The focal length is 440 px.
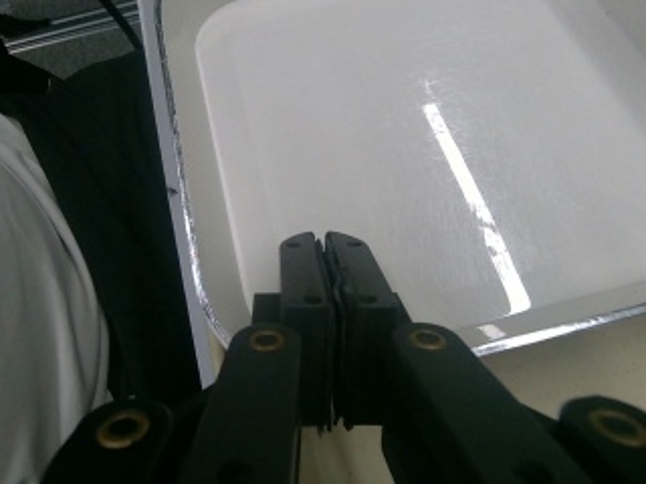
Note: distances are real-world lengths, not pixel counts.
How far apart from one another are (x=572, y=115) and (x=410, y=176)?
0.175 feet

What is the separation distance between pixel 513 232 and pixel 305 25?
0.335 ft

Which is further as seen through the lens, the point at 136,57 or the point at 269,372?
the point at 136,57

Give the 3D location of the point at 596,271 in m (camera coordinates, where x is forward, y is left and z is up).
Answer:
(0.121, -0.071, -0.008)

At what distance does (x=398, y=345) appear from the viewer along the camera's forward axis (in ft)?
0.231

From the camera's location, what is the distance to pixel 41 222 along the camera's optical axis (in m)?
0.205

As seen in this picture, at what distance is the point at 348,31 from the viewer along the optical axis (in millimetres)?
157

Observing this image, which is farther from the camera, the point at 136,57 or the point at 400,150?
the point at 136,57

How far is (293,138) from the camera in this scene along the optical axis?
14.0cm

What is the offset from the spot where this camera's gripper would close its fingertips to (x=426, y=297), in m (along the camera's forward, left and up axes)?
(0.006, -0.029, -0.008)

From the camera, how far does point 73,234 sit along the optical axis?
0.218 metres

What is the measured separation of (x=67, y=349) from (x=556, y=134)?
0.205 m

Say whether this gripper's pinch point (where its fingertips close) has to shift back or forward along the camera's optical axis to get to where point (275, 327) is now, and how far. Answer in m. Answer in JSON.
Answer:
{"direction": "back", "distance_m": 0.040}

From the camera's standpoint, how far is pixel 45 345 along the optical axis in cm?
17.7

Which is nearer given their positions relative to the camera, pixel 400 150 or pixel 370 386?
pixel 370 386

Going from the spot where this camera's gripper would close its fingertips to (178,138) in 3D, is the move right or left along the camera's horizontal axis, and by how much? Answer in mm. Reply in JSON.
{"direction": "left", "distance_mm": 42}

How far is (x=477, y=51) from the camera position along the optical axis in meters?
0.152

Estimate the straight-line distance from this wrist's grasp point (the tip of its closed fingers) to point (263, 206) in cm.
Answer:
3.0

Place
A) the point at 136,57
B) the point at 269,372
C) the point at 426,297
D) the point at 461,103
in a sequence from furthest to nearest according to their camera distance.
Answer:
the point at 136,57 → the point at 461,103 → the point at 426,297 → the point at 269,372

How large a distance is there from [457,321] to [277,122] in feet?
0.268

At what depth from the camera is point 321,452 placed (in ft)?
0.332

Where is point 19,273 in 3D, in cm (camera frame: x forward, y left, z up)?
(17.9, 13.3, -1.4)

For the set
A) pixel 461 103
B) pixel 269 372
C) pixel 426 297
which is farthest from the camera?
pixel 461 103

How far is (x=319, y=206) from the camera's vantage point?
13.0cm

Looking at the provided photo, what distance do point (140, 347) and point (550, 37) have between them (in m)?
0.211

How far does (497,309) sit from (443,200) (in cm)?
3.4

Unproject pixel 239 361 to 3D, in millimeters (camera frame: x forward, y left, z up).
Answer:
(65, 13, -18)
